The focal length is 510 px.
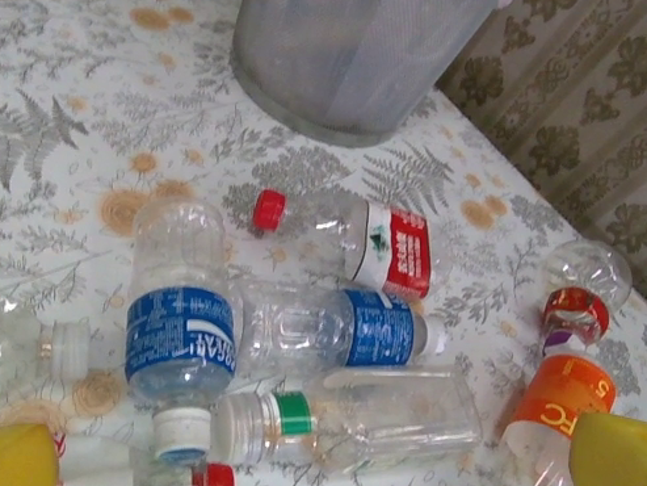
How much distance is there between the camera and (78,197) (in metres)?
0.374

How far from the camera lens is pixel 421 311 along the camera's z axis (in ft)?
1.474

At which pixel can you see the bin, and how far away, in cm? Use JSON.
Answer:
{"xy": [361, 33], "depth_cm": 44.1}

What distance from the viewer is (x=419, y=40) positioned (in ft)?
1.487

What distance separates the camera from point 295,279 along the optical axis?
414 mm

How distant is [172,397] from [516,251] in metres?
0.413

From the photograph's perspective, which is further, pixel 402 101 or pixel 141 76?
pixel 402 101

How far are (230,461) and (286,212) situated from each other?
207 mm

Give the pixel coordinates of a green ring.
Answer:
(293,414)

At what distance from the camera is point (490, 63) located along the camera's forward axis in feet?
2.365

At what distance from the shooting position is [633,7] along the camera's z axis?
0.589m

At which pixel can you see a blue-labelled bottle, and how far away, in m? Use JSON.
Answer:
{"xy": [180, 329], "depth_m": 0.277}

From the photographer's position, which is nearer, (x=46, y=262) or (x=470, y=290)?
(x=46, y=262)

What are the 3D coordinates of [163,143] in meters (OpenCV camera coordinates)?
(-0.140, -0.086, 0.441)

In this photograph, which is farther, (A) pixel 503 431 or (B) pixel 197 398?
(A) pixel 503 431

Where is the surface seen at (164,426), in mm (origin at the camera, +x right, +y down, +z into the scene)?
(-84, 97, 264)

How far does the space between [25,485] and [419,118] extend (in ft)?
2.022

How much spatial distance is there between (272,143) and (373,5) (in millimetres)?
154

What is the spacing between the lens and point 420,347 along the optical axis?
0.363 m

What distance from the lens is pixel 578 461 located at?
0.092m
